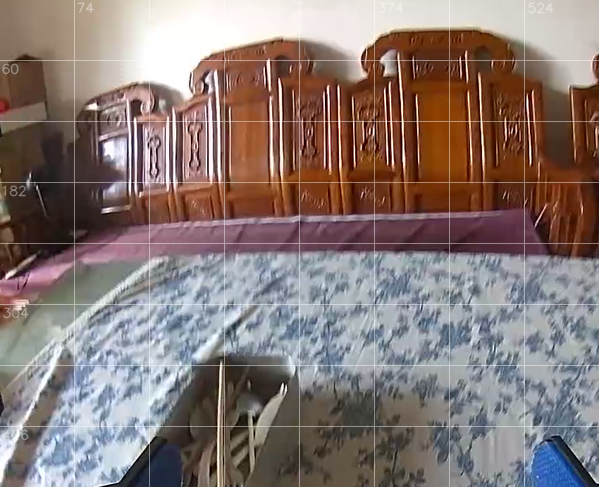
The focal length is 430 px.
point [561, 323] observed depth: 0.54 m.
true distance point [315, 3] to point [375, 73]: 0.36 m.
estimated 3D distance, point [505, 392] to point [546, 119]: 1.19 m.
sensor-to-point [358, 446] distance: 0.41 m.
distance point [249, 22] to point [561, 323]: 1.51 m.
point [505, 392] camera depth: 0.44 m.
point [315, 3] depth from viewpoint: 1.43 m.
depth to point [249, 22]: 1.54 m.
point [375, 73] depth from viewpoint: 1.41 m.
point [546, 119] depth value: 1.27 m.
